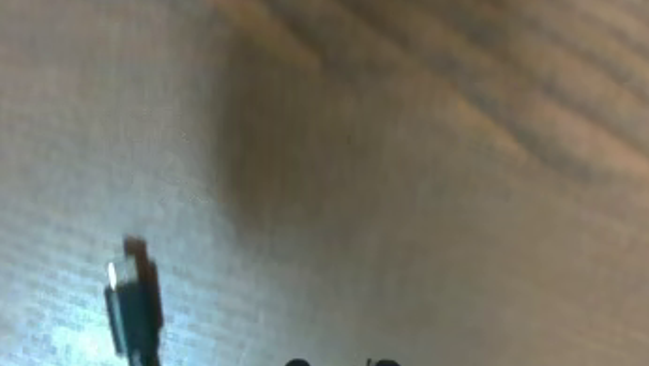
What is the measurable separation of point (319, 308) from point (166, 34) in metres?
0.095

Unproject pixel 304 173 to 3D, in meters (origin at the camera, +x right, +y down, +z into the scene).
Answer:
(-0.006, -0.003, 0.188)

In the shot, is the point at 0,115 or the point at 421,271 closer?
the point at 0,115

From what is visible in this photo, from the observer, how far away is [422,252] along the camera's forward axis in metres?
0.195

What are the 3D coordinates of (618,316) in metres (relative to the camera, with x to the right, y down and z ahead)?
(0.101, 0.046, 0.206)

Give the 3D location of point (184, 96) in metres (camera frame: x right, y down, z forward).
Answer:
(-0.041, -0.026, 0.181)

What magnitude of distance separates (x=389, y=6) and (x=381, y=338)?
0.105 metres

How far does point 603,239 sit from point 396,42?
97 mm

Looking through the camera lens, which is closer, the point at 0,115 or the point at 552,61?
the point at 0,115

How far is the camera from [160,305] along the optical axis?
18.5cm

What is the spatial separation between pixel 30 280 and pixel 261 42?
0.097m

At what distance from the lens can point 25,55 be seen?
0.174 meters

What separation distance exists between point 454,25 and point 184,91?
0.086 m

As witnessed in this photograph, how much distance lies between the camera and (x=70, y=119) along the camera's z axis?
0.177 meters

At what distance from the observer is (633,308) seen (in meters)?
0.207

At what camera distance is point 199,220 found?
184 mm

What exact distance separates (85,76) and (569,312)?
0.561ft

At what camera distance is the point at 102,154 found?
179 millimetres

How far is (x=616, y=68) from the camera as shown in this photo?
199 millimetres

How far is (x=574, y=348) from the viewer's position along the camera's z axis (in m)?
0.205
